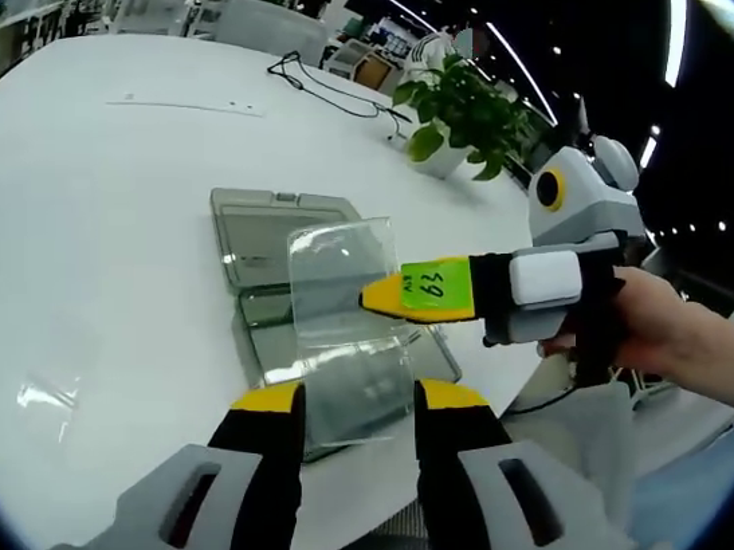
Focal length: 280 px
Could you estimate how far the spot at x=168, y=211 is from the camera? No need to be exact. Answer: 22 centimeters
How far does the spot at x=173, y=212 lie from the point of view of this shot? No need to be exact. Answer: 23 centimeters
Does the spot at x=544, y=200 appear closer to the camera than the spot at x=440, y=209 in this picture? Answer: yes
